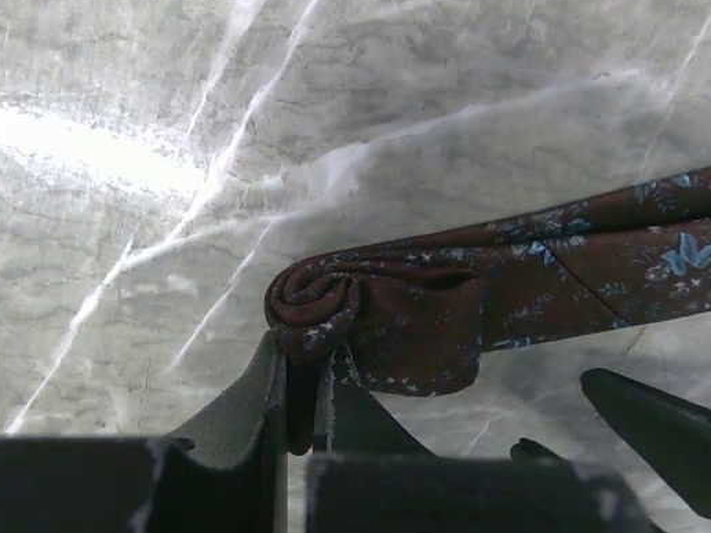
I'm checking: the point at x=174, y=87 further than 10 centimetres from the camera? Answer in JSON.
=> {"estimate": true}
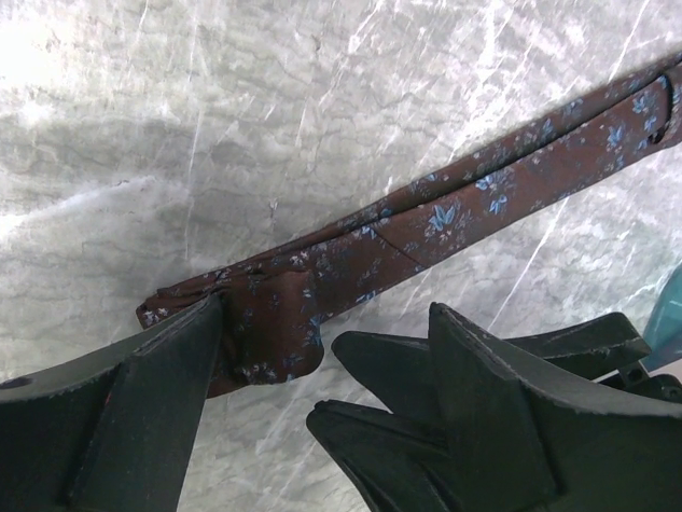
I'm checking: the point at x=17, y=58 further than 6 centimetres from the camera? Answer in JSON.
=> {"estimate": true}
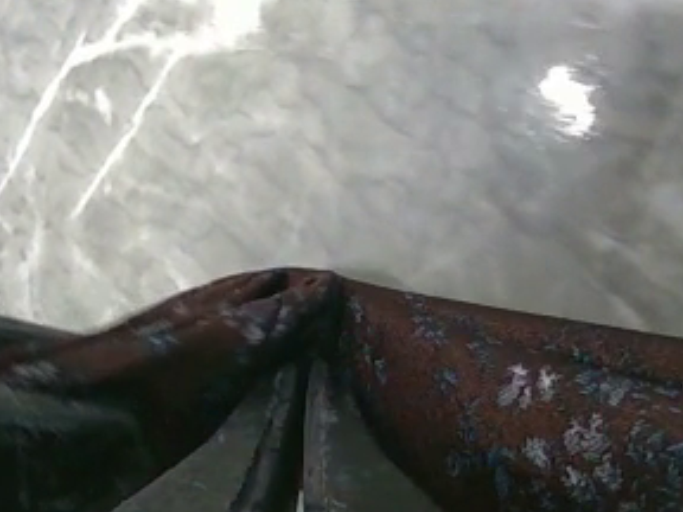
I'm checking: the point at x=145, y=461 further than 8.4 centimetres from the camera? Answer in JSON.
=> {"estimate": true}
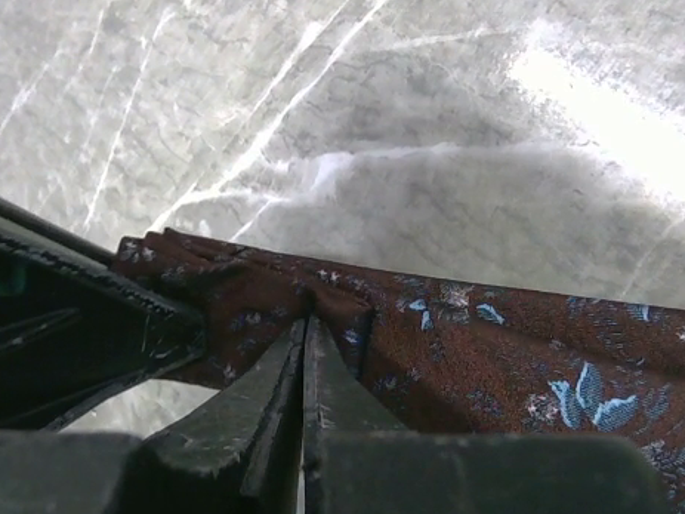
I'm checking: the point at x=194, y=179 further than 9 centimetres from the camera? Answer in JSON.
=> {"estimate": true}
